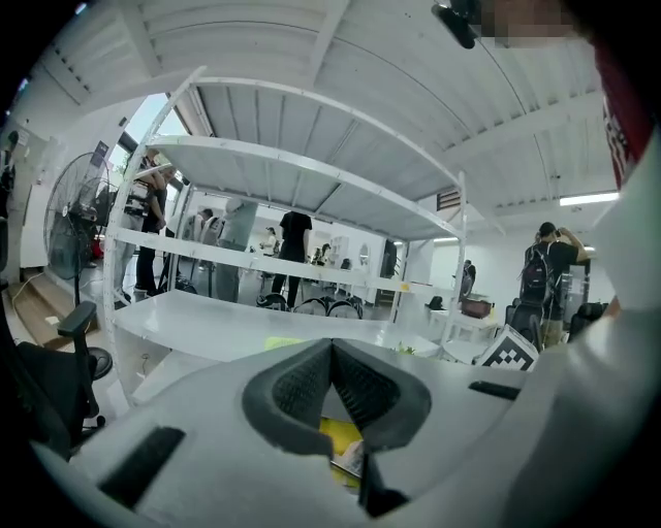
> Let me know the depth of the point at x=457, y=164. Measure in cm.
169 cm
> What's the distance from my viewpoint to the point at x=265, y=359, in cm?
7 cm
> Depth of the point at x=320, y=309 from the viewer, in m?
1.40 m
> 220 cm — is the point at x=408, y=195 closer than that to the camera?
yes
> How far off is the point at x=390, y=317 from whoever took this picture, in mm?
1524 mm
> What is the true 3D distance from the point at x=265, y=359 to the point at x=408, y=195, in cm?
168 cm
